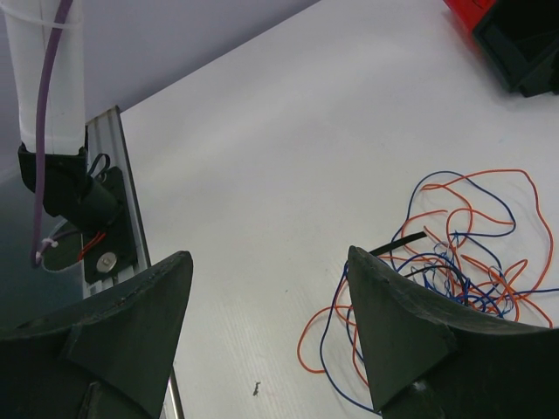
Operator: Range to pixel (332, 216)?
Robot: Roughly 14.9 inches
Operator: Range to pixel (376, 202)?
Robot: Roughly 14.6 inches
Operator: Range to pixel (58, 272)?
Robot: Roughly 18.1 inches
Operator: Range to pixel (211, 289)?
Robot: Roughly 14.8 inches
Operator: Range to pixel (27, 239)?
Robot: Roughly 20.6 inches
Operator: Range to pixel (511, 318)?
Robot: Roughly 10.8 inches
